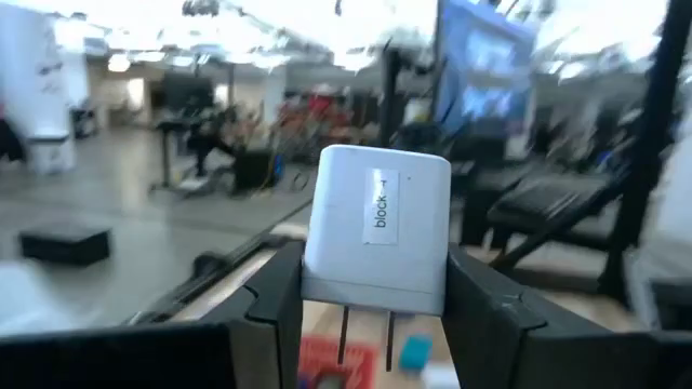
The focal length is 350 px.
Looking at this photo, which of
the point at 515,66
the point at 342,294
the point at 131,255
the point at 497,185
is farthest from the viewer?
the point at 131,255

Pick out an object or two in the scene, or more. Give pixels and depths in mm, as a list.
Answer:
- small white plug-in charger block (376, 229): 91 mm

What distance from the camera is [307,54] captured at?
193.40 inches

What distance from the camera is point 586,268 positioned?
0.77m

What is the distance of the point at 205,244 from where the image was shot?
286.7 cm

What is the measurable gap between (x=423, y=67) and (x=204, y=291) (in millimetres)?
977

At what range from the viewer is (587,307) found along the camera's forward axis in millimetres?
619

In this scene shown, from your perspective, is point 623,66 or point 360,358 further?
point 623,66

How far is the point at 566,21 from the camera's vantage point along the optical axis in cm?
384.6

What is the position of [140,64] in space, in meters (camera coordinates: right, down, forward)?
(-2.916, -1.864, 4.834)

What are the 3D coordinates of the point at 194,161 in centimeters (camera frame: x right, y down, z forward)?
(-202.1, -47.4, 454.8)

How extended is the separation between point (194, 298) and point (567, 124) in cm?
467.9

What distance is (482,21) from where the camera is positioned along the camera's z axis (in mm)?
1108

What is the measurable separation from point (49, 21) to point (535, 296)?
5797mm

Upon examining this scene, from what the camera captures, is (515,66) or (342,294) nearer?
(342,294)

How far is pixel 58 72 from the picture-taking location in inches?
164.27

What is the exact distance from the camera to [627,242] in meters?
0.64

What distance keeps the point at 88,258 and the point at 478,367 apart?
3046mm
